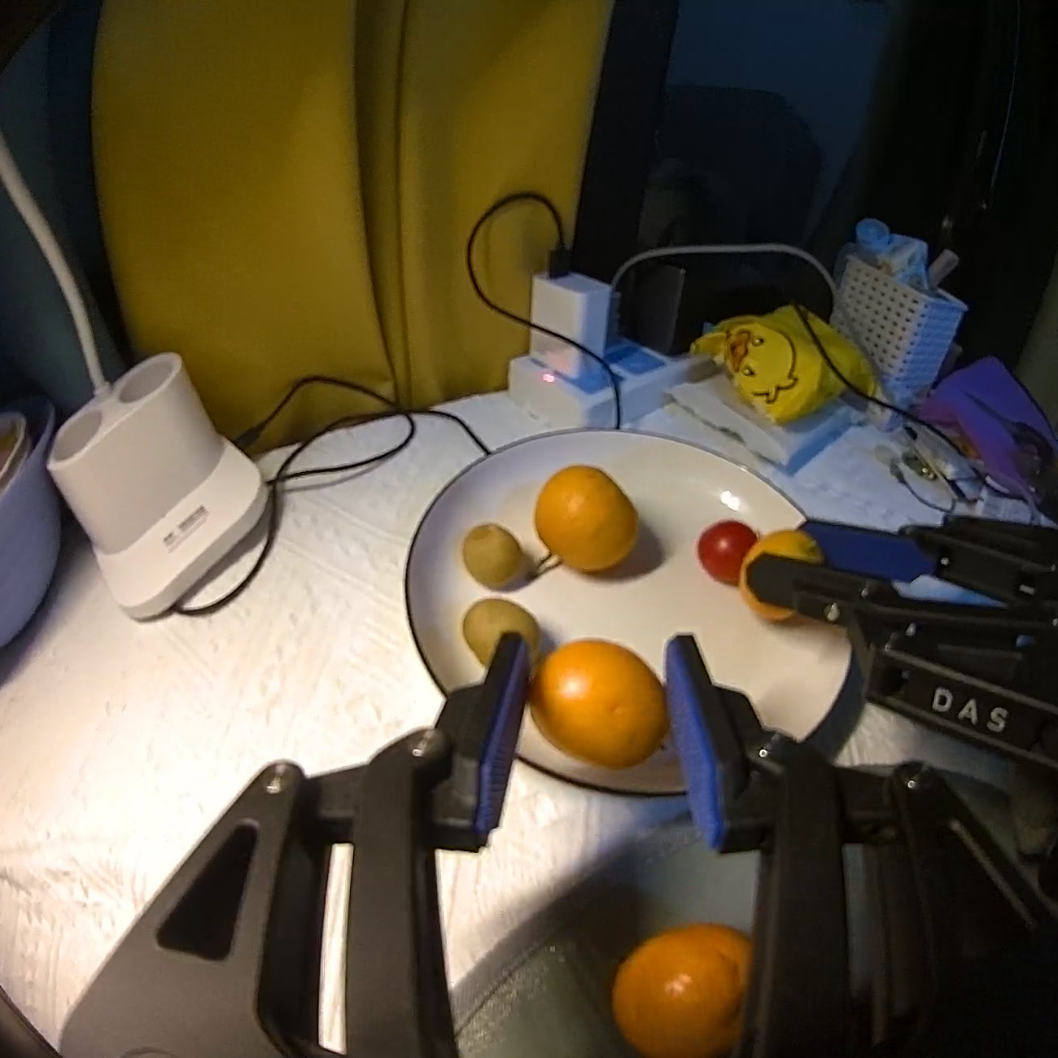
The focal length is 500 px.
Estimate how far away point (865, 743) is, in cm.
17.0
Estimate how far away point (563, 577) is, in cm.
20.8
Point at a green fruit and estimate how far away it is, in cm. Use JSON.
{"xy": [491, 553], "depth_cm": 18.9}
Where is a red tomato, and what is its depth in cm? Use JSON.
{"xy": [721, 548], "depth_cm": 20.2}
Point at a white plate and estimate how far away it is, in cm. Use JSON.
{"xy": [658, 592], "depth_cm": 20.9}
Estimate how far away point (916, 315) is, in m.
0.319
